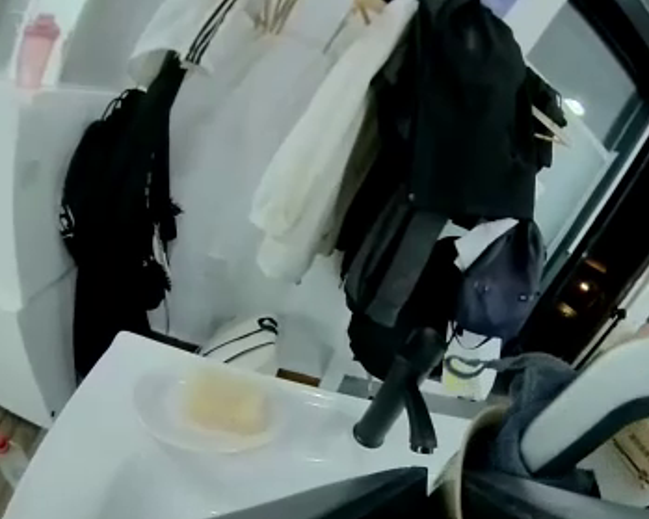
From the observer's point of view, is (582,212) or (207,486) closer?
(207,486)

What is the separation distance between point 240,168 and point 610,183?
1795 millimetres

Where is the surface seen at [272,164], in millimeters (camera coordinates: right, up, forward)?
(-104, 181, 579)

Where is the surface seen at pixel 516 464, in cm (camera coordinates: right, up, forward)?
(7.0, -7.9, 7.2)

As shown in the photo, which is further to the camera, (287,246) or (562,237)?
(562,237)

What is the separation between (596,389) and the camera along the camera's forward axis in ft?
0.18

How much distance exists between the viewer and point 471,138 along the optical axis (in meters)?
0.52

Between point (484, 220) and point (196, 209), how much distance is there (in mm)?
918

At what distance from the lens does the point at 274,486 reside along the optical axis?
0.764ft

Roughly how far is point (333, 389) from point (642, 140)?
2.23 metres

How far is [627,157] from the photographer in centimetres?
99.9

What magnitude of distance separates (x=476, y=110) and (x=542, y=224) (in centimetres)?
118.5

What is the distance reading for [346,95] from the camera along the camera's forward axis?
542 mm

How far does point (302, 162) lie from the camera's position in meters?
0.57

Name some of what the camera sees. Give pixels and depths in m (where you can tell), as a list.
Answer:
- black faucet [395, 393]: 0.272 m
- small dish [173, 417]

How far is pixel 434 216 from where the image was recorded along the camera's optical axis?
63.6cm

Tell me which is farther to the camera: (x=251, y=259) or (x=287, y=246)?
(x=251, y=259)

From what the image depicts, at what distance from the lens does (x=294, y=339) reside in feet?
3.91
